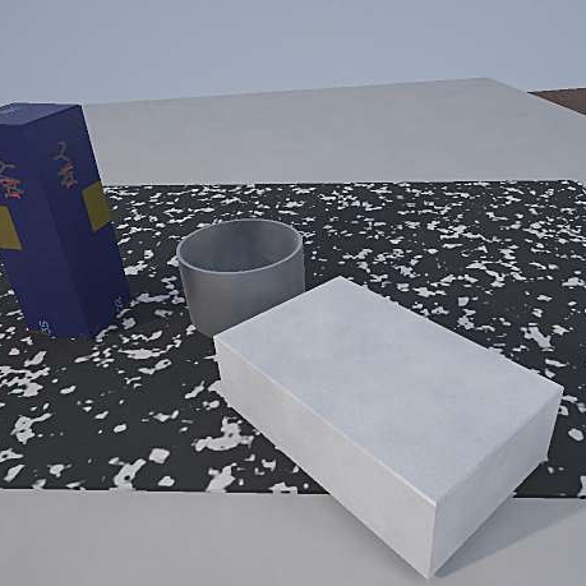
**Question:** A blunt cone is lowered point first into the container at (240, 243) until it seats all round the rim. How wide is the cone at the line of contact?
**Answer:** 69 mm

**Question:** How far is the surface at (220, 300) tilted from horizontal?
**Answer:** 89 degrees

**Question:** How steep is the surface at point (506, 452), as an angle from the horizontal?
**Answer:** 90 degrees

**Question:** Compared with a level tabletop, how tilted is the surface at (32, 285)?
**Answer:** 90 degrees

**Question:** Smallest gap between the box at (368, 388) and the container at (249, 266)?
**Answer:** 26 mm

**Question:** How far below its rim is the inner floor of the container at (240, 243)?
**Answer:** 39 mm

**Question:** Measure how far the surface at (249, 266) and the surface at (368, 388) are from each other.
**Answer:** 175 mm

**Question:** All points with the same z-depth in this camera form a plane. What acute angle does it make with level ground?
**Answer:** 59 degrees

